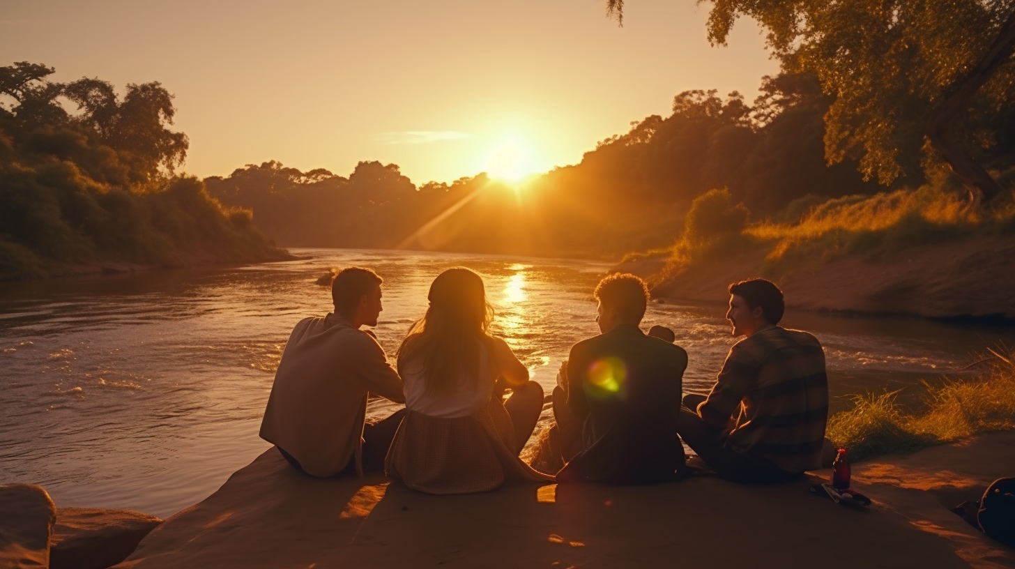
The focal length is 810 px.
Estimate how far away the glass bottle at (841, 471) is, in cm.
450.0
